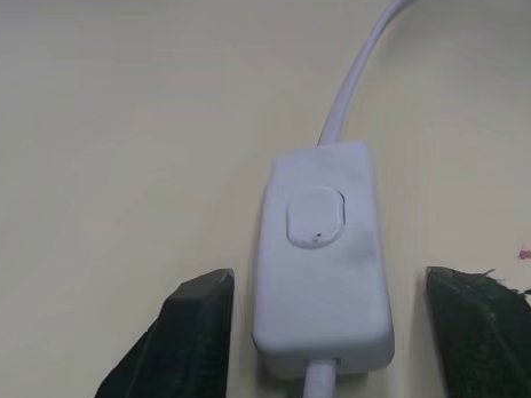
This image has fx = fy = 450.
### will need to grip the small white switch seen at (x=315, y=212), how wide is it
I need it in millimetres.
It measures about 12 millimetres.

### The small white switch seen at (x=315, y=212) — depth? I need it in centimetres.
About 9.7 centimetres.

